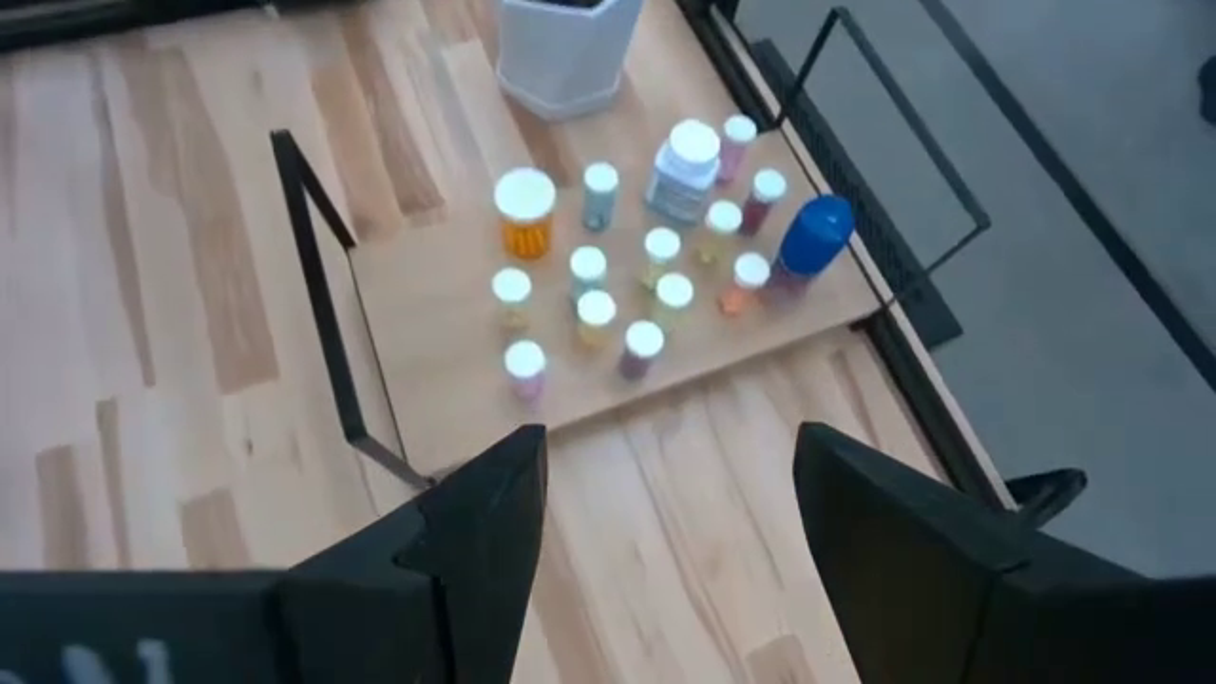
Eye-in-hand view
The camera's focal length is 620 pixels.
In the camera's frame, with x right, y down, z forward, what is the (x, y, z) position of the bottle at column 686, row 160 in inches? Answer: [2.1, -5.5, 18.1]
